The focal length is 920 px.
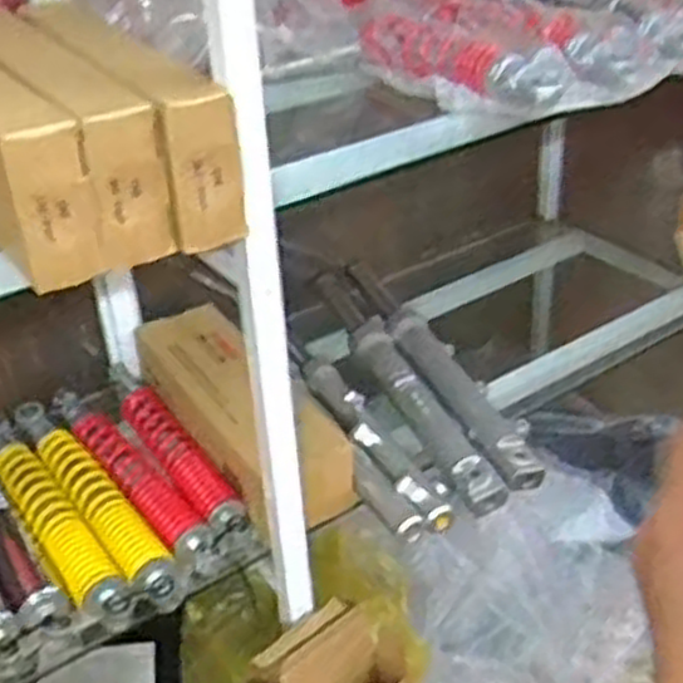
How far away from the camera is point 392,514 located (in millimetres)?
914

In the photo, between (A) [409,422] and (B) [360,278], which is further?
(B) [360,278]

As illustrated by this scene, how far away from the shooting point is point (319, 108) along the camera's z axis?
1.034 meters

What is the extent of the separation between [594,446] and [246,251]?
759 mm

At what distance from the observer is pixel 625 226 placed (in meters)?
1.840

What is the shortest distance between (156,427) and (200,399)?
3.28 inches

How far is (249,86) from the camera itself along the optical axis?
0.640m

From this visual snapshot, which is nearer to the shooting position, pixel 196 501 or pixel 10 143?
pixel 10 143

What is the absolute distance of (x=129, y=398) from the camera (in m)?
1.079

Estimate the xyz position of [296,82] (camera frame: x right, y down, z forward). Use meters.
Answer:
(-0.050, -0.292, 1.023)

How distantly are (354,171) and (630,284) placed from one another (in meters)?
0.698

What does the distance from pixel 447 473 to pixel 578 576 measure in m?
0.443

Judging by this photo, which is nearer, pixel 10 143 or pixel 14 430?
pixel 10 143

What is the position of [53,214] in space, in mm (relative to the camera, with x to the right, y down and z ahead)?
(-190, -85, 606)

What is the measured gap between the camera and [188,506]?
916mm

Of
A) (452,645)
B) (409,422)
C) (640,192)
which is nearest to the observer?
(409,422)

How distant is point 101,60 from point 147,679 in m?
0.820

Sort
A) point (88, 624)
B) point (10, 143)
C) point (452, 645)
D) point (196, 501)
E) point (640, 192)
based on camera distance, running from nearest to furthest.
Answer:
point (10, 143), point (88, 624), point (196, 501), point (452, 645), point (640, 192)

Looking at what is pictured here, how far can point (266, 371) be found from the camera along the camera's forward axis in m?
0.779

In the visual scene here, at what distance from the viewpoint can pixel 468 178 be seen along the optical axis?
1.458 m

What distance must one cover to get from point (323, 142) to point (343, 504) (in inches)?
16.38

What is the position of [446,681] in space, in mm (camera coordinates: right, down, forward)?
(129, 415, 1137)

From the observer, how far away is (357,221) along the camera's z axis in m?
1.548
